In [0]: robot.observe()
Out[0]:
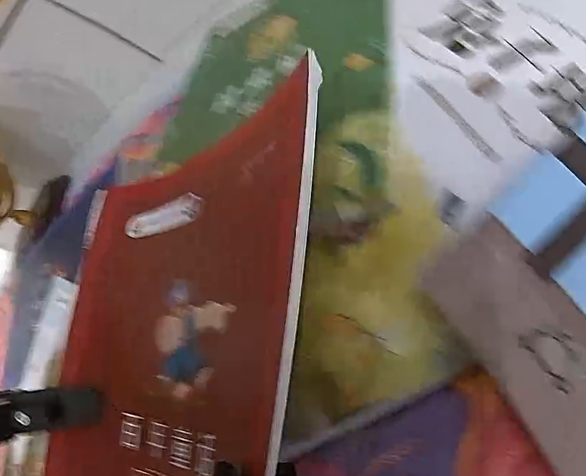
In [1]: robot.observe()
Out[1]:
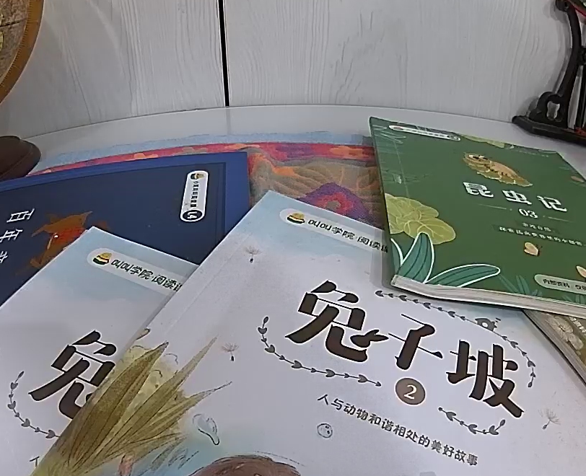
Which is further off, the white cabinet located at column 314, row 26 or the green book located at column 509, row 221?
The white cabinet

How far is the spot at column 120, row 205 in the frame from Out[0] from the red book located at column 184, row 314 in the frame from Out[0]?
0.094 metres

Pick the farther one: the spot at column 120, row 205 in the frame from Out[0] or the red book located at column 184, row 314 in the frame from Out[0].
The spot at column 120, row 205 in the frame from Out[0]

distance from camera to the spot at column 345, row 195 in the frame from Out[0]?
0.151 metres

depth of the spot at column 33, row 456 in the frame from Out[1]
0.104 metres

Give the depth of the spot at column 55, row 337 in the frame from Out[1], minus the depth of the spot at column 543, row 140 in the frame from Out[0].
0.028 metres

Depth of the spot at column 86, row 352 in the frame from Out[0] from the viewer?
0.195 metres

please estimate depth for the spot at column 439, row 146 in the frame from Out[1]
0.308 metres

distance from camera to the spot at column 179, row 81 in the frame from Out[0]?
0.377 metres

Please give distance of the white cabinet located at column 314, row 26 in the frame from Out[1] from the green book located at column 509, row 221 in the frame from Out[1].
0.278 metres

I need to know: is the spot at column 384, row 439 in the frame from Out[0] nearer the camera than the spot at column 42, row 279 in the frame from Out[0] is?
Yes

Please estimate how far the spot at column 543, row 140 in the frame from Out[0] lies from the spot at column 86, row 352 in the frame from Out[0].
0.209 metres

